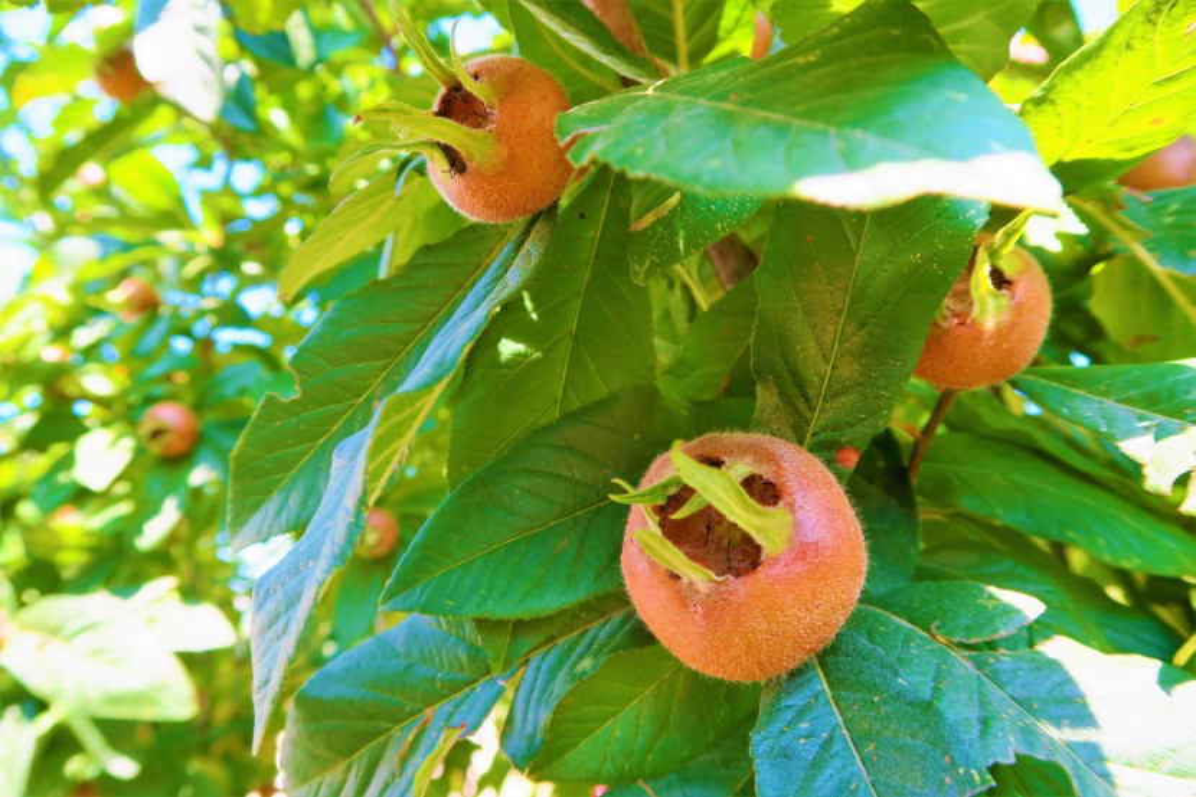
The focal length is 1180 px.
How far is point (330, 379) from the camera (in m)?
0.248
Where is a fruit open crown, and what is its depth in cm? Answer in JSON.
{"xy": [703, 497], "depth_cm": 17.9}
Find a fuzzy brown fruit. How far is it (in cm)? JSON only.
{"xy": [754, 581], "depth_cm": 18.0}
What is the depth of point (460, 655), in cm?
26.9
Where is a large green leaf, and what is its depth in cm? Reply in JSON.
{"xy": [371, 368], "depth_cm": 24.8}
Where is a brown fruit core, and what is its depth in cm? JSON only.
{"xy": [716, 529], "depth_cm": 19.9}
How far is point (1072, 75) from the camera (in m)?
0.206
